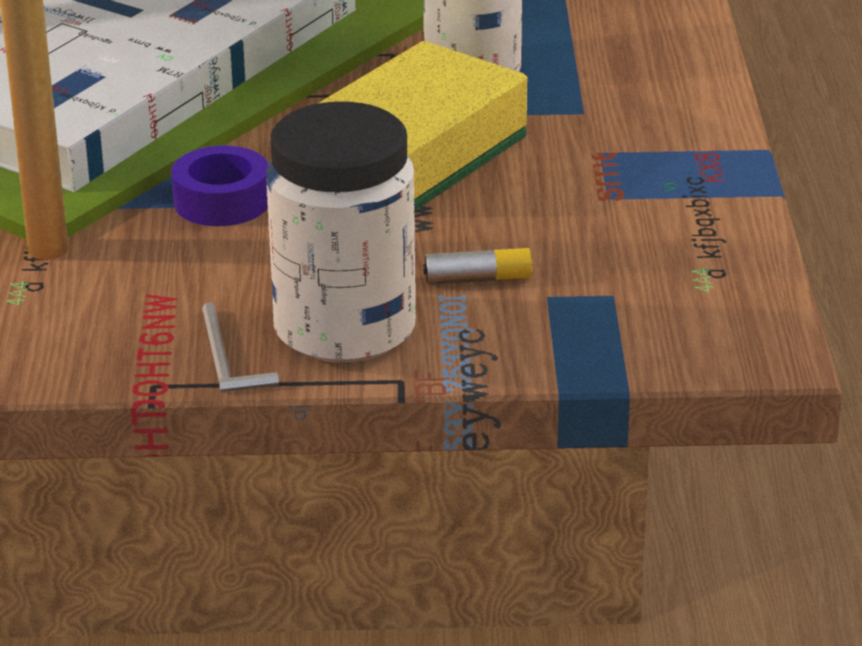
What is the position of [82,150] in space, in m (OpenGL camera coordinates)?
(-0.174, 0.086, -1.226)

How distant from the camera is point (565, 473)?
2029 mm

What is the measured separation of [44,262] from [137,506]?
0.869 metres

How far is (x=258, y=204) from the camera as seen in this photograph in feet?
4.005

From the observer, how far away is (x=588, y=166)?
49.78 inches

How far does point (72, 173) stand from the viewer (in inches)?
48.22

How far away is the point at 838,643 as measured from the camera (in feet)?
6.875

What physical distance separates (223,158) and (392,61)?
0.109 metres

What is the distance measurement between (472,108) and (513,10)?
0.319ft

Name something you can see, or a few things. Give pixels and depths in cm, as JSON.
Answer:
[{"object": "battery", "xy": [477, 266], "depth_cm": 116.2}]

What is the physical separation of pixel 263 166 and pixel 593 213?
16.6 cm

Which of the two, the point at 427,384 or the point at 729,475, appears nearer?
the point at 427,384

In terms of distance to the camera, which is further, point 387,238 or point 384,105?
point 384,105

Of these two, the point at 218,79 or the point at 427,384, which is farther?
the point at 218,79

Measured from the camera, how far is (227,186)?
121.2 centimetres

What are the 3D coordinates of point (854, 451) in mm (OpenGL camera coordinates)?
(401, -122, -2330)

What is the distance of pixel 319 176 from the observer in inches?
41.66

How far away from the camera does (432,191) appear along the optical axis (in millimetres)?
1234
